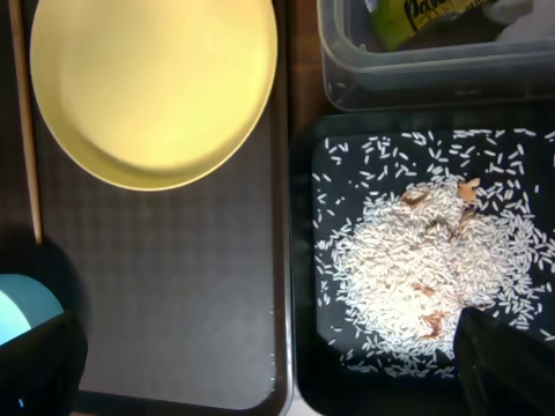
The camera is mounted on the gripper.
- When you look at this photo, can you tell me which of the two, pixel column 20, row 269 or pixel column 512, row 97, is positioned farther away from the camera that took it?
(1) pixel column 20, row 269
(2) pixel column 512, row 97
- (1) pixel column 20, row 269
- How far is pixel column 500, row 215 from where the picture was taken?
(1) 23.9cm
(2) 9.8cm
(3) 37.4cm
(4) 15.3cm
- (1) 23.9cm
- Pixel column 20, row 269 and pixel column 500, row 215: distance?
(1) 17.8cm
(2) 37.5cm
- (2) 37.5cm
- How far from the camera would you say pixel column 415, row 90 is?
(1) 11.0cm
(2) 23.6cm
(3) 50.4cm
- (2) 23.6cm
